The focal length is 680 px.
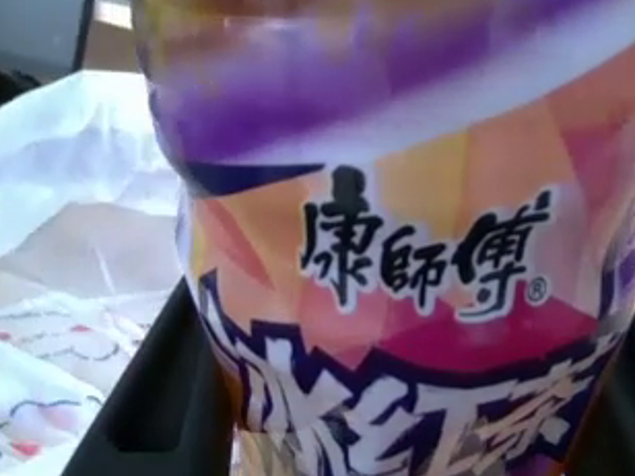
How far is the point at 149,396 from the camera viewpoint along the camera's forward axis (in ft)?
0.297

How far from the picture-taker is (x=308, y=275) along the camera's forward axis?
70 mm

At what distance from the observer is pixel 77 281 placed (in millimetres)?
490

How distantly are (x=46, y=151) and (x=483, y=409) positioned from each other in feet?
1.538

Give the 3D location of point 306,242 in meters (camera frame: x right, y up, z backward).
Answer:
(-0.001, 0.000, -0.068)

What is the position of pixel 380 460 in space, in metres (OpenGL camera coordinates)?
(0.008, -0.027, -0.080)

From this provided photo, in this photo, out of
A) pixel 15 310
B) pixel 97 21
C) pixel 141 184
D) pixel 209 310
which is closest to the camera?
pixel 209 310

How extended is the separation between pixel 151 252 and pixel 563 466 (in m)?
0.474

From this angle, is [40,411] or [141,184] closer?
[40,411]

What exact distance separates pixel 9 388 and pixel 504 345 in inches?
13.31

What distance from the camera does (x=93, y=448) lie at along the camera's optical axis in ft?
0.262

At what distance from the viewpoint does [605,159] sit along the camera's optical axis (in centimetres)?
6.3

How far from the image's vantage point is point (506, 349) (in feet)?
0.236

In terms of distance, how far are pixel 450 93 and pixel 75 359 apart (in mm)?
380

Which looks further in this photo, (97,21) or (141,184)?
(97,21)

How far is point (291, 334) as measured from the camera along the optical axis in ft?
0.245

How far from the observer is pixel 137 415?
88 millimetres

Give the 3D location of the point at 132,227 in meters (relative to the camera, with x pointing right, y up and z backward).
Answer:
(-0.145, 0.007, -0.540)

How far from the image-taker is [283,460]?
0.088 meters

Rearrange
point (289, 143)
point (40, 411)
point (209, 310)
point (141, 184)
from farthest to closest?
1. point (141, 184)
2. point (40, 411)
3. point (209, 310)
4. point (289, 143)

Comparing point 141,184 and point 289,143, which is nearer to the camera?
point 289,143

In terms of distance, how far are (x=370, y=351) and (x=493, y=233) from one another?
1.8 cm
